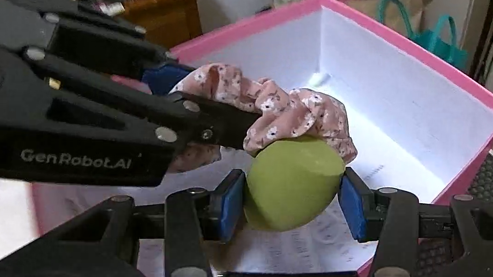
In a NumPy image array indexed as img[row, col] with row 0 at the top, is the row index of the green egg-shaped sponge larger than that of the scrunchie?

Yes

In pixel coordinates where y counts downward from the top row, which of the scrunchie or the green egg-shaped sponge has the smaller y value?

The scrunchie

